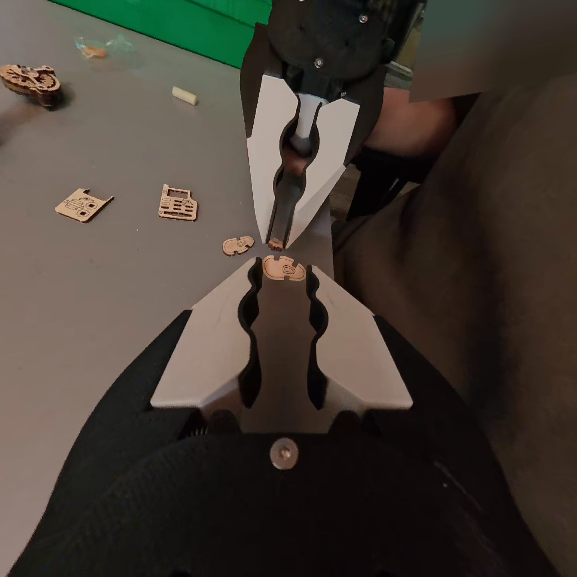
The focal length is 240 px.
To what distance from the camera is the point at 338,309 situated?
0.319 feet

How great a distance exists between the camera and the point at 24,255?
0.15 meters

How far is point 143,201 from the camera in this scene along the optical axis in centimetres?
20.1

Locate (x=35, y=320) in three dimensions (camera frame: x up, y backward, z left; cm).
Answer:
(-1.8, -14.0, 14.6)

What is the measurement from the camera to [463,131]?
0.20m

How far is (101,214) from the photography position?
184 mm

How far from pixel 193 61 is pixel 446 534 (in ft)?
1.59

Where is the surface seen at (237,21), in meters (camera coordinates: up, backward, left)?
(0.347, -0.314, 0.066)

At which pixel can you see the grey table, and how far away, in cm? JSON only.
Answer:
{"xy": [125, 281], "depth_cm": 16.5}

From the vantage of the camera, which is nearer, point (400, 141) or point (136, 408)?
point (136, 408)

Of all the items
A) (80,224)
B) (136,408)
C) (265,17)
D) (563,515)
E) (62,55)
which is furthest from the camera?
(265,17)

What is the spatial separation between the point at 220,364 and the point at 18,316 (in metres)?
0.15

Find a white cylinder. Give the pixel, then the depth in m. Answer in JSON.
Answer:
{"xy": [184, 95], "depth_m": 0.277}

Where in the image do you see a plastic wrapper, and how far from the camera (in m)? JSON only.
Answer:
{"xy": [103, 47], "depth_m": 0.285}

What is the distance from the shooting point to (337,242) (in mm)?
282

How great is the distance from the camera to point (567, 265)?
0.12m

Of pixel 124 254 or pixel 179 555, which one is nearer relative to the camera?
pixel 179 555

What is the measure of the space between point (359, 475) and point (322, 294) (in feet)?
0.22

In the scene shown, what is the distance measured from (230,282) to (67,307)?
0.377 ft

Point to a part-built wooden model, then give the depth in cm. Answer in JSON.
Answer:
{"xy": [31, 82], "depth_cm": 20.6}

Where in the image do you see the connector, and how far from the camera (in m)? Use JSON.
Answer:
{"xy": [275, 244], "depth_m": 0.156}

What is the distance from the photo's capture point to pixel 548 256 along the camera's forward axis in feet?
0.42
